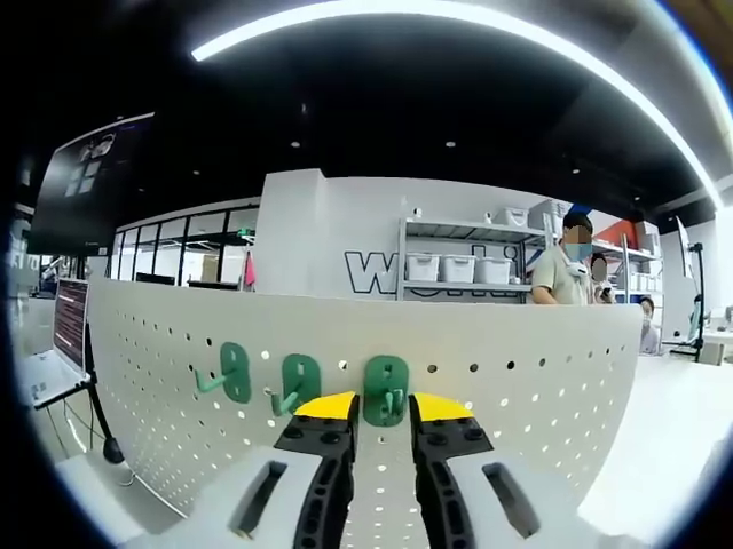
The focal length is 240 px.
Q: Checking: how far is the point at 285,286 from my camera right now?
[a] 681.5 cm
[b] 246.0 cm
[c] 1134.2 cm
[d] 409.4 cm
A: b
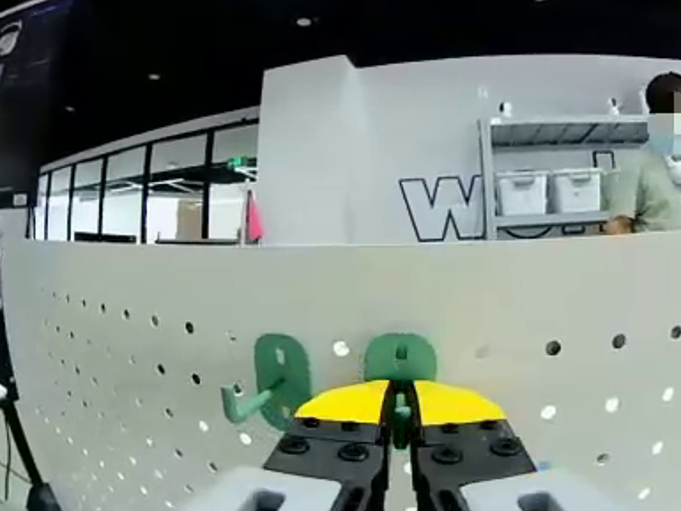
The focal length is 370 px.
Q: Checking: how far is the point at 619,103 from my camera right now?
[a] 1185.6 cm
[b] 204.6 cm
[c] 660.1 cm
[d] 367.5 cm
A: b
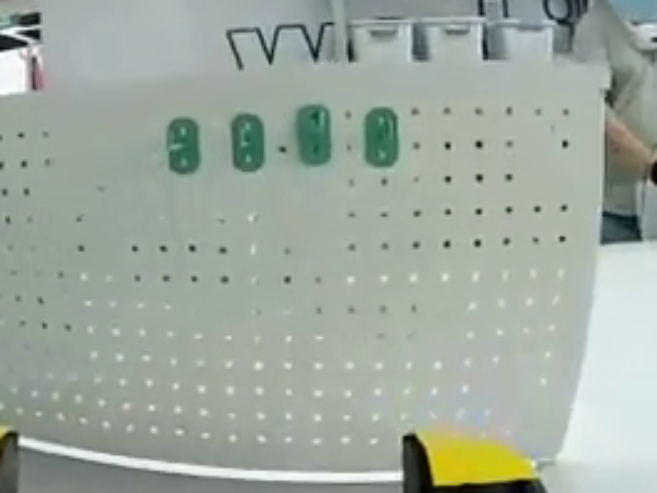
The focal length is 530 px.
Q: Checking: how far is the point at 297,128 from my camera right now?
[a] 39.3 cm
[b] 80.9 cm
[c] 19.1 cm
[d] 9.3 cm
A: a
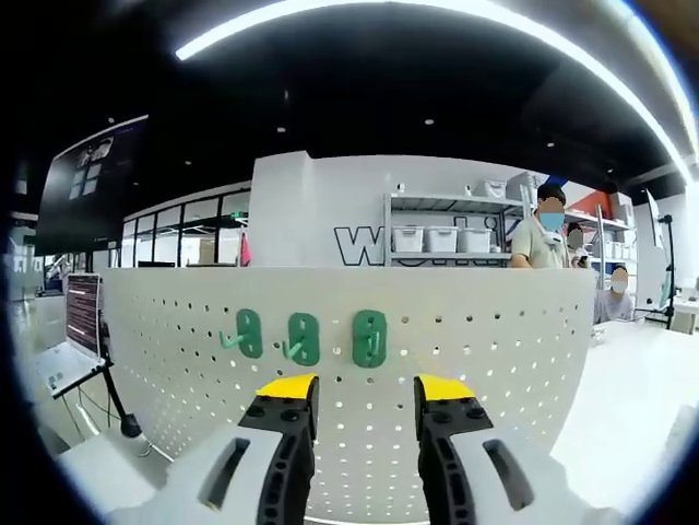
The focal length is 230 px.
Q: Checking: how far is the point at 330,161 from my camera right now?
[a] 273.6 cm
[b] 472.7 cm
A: a
